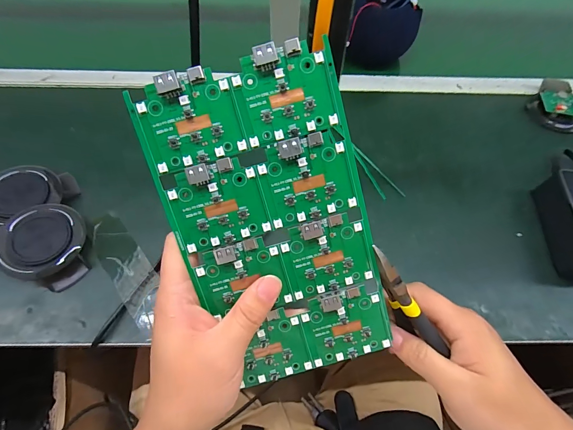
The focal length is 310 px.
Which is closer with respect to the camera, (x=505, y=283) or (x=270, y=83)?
(x=270, y=83)

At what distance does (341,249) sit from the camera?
210 millimetres

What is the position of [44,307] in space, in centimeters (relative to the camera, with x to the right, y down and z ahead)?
(-26.5, 10.1, 33.5)

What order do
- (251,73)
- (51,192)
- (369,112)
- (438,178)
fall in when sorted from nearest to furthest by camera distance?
(251,73), (51,192), (438,178), (369,112)

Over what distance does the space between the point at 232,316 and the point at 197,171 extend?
9.4 centimetres

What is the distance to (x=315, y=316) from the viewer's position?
0.217m

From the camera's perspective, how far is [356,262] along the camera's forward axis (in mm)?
214

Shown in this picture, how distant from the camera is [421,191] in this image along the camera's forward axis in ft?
1.388

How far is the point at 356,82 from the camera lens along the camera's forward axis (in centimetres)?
50.5

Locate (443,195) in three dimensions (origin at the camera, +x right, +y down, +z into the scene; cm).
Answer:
(21.4, -2.7, 41.9)

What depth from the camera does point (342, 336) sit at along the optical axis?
221 mm

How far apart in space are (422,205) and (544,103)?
30.8 cm

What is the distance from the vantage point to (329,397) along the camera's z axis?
0.491 metres

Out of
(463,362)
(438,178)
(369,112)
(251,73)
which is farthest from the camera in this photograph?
(369,112)

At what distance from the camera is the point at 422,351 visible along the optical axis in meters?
0.220

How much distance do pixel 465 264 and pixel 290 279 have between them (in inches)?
10.39

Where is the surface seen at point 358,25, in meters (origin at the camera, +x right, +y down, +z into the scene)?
(0.122, -0.320, 0.518)

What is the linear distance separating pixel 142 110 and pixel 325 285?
162 millimetres

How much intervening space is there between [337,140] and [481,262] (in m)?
0.293

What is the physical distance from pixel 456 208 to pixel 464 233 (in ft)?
0.123

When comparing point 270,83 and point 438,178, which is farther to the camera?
point 438,178

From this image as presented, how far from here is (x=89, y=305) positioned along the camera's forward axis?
0.338 metres

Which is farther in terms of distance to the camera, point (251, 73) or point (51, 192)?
point (51, 192)
